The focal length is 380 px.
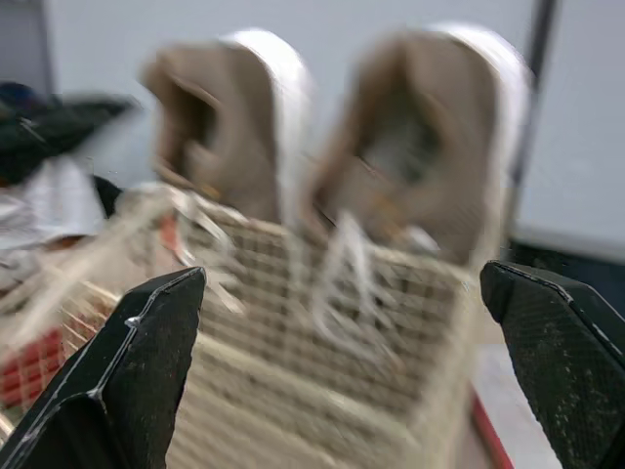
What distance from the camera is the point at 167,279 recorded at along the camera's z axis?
8.7 cm

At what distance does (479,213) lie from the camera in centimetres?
18.3

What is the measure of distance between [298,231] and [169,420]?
0.471 ft

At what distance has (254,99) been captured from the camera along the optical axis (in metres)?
0.25

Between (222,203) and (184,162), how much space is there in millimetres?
51

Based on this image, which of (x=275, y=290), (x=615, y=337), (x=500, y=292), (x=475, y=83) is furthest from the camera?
(x=275, y=290)

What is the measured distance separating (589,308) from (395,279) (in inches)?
4.93

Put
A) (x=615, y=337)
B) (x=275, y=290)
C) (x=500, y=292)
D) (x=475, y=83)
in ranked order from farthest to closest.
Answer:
(x=275, y=290) > (x=475, y=83) > (x=500, y=292) > (x=615, y=337)

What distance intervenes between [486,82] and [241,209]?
0.16 meters

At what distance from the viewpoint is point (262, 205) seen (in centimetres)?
25.9

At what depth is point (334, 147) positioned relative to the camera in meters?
0.20

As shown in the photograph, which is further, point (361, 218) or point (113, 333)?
point (361, 218)

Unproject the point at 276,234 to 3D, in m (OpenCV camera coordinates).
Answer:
(-0.022, -0.002, 0.232)

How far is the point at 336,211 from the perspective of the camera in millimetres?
206

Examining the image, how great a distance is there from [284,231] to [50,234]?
2.649 ft

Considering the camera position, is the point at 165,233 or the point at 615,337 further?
the point at 165,233

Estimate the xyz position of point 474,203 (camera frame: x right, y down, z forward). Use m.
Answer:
(0.078, -0.017, 0.183)

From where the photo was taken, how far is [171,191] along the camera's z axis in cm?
27.4

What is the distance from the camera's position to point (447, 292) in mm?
183

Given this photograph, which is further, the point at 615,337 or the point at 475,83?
the point at 475,83

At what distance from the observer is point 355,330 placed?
21.0 cm

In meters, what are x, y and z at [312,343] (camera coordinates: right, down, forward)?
(-0.001, 0.066, 0.236)

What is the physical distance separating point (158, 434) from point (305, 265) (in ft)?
0.52
